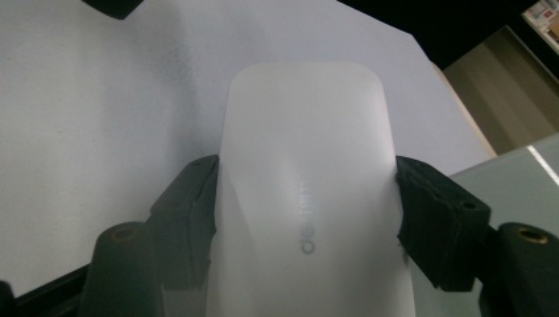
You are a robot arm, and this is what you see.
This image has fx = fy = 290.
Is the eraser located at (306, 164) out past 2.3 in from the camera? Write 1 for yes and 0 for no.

1

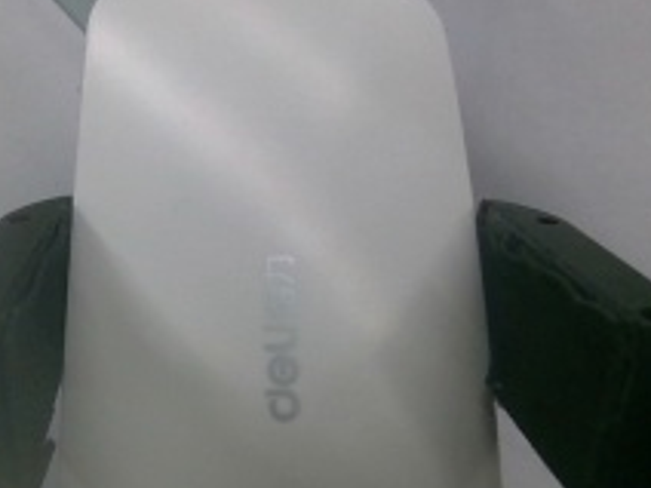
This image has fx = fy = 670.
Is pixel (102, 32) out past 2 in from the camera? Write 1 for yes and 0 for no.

1

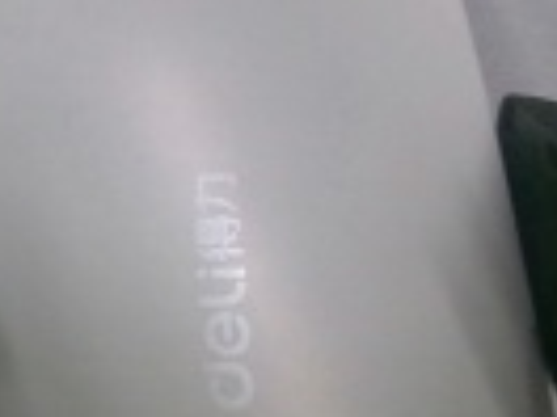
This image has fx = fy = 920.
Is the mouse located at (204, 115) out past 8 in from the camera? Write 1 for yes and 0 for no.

0

